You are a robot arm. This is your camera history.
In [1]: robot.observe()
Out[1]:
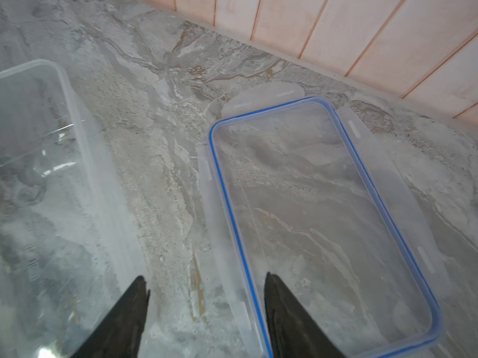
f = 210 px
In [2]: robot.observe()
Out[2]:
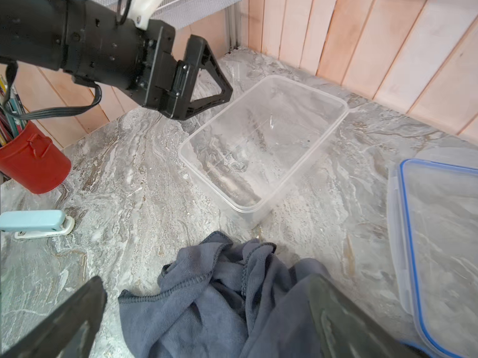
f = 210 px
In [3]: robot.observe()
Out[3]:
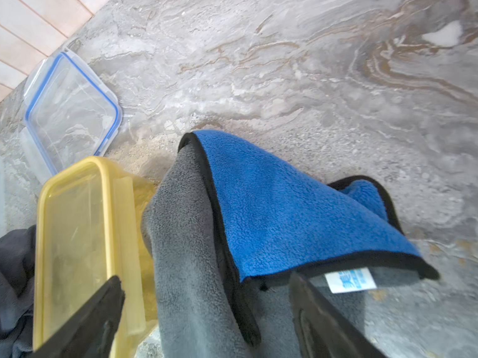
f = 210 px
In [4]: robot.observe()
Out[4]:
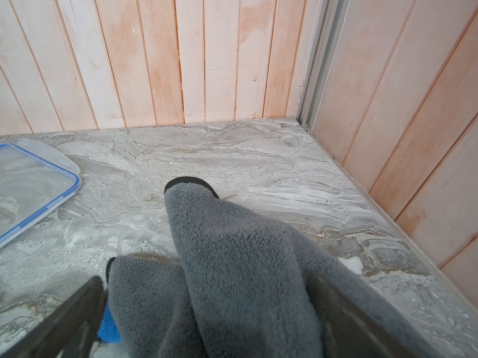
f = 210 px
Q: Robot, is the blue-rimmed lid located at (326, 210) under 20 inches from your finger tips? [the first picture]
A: yes
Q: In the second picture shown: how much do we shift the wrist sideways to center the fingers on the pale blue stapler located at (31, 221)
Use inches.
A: Looks like 11.1 inches left.
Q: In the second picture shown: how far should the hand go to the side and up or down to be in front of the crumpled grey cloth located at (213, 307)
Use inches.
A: I'd say 0.1 inches right and 5.1 inches down.
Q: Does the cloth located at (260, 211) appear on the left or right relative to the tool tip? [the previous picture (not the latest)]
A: I'm going with right.
